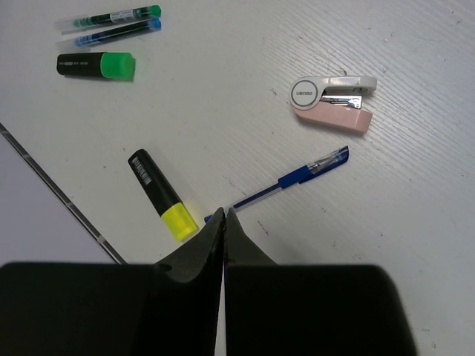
<question>Is the gripper more to the left than the blue-capped pen is? Reply YES or NO.</question>
<answer>YES</answer>
<question>Is the yellow-black highlighter right of the gripper or left of it?</question>
<answer>Relative to my fingers, the yellow-black highlighter is on my left.</answer>
<question>Find the depth of the yellow-black highlighter.</question>
<answer>The z-distance from the camera to the yellow-black highlighter is 11.5 inches.</answer>
<question>Looking down the gripper's axis, how far ahead of the tips is the blue-capped pen?</question>
<answer>The blue-capped pen lies ahead of the gripper tips, along the gripper axis, by 3.4 inches.</answer>
